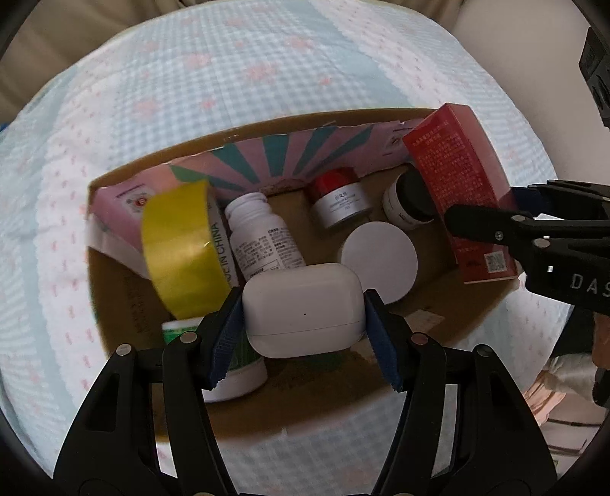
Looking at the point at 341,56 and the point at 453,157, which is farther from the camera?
the point at 341,56

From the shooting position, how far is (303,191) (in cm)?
21.5

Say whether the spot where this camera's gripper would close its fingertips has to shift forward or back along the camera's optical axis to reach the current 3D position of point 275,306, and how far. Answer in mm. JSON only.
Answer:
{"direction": "back", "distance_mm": 30}

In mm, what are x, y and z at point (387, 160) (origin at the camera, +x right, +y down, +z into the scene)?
(82, -73, 213)

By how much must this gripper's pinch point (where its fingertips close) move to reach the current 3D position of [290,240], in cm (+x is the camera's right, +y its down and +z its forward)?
(-1.0, -3.0, 4.4)

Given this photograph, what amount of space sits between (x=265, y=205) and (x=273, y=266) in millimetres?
48

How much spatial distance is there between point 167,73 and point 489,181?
1.286 ft

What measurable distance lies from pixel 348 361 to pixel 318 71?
33.7cm

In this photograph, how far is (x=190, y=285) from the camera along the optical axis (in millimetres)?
112

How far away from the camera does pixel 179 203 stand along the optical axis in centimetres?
11.8

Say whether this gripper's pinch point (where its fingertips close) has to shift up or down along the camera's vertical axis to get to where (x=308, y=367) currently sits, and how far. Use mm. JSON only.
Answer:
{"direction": "down", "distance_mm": 55}

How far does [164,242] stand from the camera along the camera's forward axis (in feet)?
0.349

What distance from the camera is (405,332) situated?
8.1cm

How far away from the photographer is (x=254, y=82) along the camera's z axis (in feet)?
0.820

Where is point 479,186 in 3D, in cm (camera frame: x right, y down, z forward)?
(8.8, -2.4, 9.2)

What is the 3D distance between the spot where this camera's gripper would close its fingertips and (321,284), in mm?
30

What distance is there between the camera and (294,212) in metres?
0.212

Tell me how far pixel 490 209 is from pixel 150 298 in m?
0.221

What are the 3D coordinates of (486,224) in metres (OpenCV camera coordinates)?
(0.092, -0.005, 0.093)

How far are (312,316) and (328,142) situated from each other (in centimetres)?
12.0

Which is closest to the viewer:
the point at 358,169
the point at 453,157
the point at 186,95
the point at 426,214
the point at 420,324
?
the point at 453,157

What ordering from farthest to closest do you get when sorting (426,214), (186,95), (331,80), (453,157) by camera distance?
(331,80), (186,95), (426,214), (453,157)

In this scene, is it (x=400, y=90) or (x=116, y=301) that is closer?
(x=116, y=301)

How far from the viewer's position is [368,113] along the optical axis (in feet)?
0.481

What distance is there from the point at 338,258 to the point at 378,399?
4.22 inches

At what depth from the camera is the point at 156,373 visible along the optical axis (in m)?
0.062

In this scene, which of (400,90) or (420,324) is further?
(400,90)
